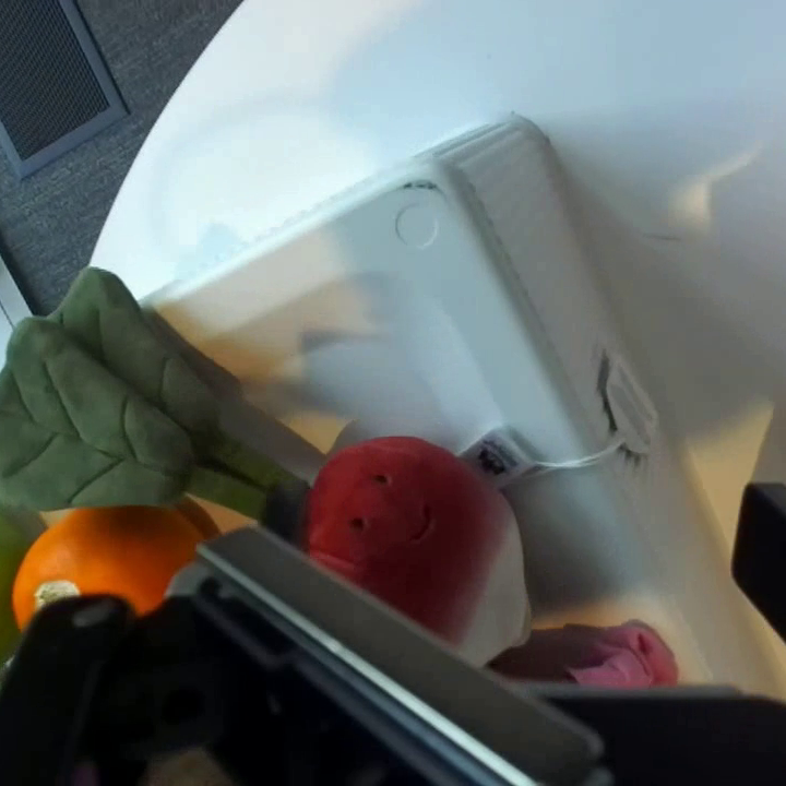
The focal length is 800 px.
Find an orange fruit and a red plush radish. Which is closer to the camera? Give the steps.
Orange fruit: pixel (116, 549), depth ≈ 28.0 cm
Red plush radish: pixel (412, 533), depth ≈ 23.1 cm
Compare the depths: 23.1 < 28.0
Answer: red plush radish
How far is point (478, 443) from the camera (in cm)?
27.0
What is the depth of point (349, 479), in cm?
23.9
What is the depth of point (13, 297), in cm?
138.5
